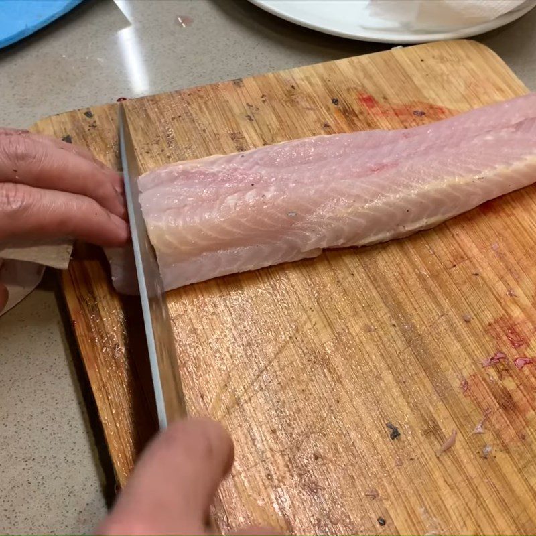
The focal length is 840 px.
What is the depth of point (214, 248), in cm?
47.0
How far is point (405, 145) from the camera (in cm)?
50.6
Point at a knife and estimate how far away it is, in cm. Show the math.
Location: (151, 291)
Opposite edges: (119, 106), (173, 417)
Size in pixels = sqrt((173 - 119)^2 + (417 - 106)^2) = 316 px
Actual size ≈ 16.0 cm
Distance = focal length * actual size / size in pixels = 840 * 16.0 / 316 = 42.5 cm
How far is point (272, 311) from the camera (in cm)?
46.4
